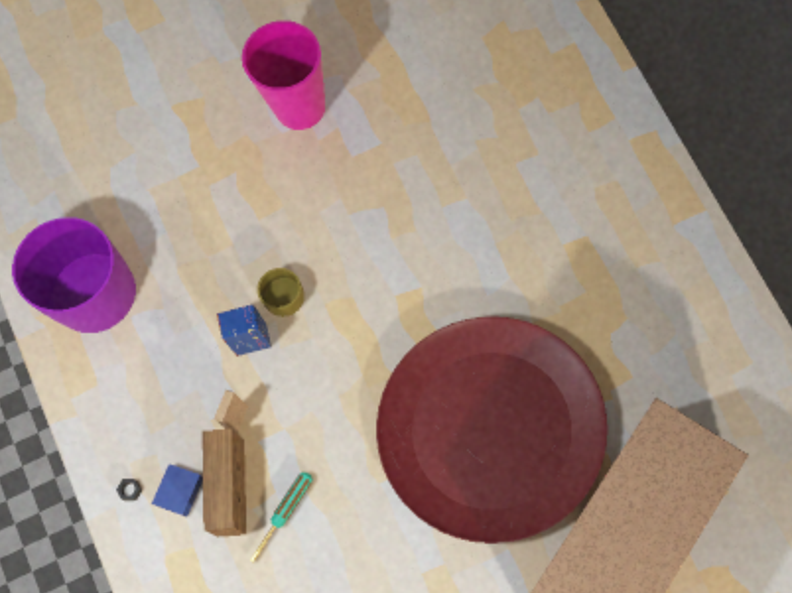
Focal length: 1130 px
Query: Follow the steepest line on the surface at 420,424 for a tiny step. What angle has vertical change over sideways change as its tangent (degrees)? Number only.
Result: 2
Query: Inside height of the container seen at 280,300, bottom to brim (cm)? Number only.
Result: 2
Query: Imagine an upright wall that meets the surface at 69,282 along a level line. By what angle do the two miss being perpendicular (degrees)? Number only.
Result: 1
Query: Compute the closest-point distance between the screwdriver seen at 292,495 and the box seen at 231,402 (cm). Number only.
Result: 7
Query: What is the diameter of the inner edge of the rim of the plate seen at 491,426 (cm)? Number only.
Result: 21
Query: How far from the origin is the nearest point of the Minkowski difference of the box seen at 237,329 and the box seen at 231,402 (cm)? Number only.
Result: 5
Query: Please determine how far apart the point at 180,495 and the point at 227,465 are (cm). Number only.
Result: 7
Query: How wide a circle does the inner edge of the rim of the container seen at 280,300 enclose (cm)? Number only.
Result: 4
